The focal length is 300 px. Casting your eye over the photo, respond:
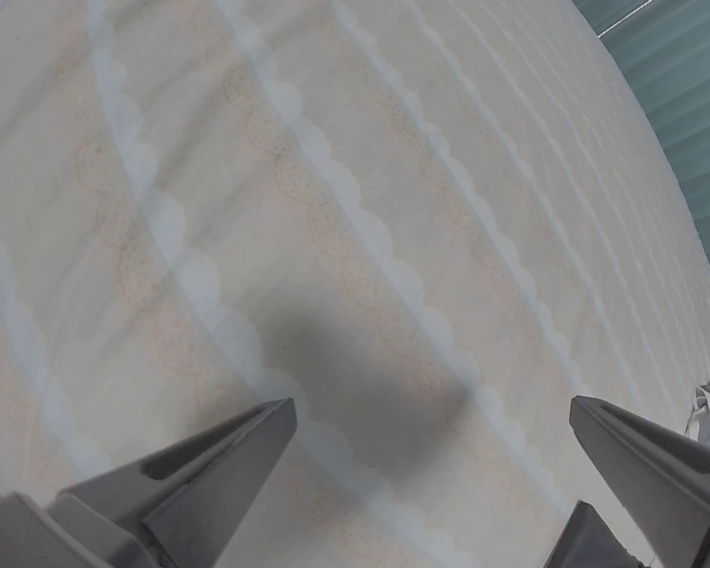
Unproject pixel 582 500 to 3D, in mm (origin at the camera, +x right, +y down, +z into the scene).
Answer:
(169, 183, 166)

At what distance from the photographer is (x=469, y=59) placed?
20.4cm

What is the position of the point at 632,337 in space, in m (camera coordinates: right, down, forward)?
(0.292, 0.067, 0.232)

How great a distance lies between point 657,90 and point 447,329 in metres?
1.523

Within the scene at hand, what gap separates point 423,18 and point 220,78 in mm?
185

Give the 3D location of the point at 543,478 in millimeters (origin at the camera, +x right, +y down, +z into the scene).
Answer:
(118, 137, 156)

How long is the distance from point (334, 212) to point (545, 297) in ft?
0.512

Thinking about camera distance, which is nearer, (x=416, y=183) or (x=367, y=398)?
(x=367, y=398)

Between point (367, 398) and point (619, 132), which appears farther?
point (619, 132)

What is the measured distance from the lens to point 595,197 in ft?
0.810

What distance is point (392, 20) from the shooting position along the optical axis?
0.584 feet

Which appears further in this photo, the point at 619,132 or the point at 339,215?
the point at 619,132

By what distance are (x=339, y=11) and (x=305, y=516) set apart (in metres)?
0.286

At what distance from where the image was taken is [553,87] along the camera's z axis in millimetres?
265

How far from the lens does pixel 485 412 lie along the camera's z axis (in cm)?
15.0

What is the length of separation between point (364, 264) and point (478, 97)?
17.5 centimetres

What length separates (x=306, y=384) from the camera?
0.404 ft

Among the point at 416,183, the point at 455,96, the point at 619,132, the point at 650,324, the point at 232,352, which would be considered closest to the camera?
the point at 232,352

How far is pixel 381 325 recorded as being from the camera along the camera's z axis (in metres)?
0.139

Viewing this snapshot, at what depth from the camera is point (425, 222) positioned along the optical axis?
15.8 centimetres

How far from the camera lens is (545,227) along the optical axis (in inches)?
7.80

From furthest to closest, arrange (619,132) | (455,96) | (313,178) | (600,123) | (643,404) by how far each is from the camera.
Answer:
(619,132) → (600,123) → (643,404) → (455,96) → (313,178)

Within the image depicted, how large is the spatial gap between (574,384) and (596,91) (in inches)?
21.25
